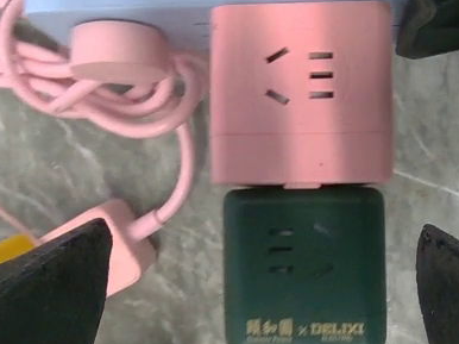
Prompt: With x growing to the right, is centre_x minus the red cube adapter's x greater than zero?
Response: no

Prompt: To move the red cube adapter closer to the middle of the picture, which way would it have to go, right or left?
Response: left

